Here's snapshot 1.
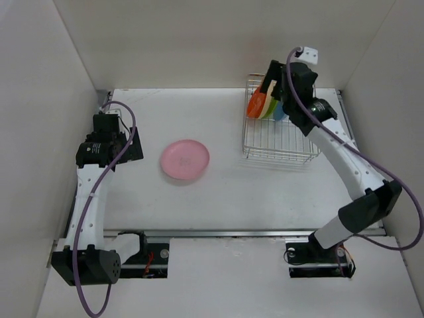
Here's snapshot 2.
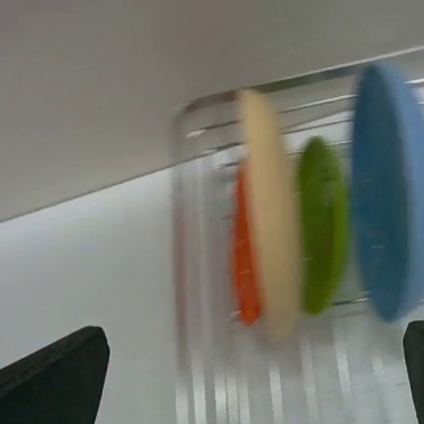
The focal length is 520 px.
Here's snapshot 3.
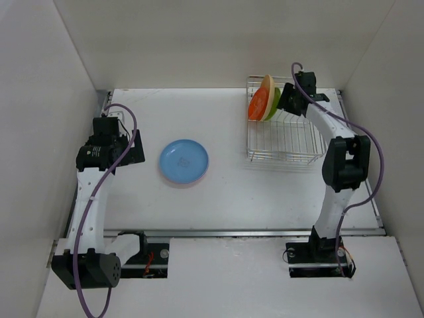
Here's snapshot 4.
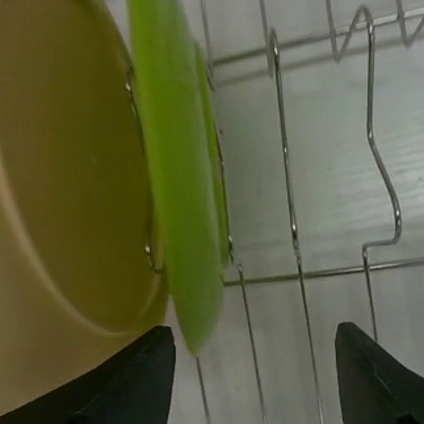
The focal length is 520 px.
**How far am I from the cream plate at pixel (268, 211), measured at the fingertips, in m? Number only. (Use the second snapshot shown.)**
0.174

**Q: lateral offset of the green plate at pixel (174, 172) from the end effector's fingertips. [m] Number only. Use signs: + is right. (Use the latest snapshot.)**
-0.024

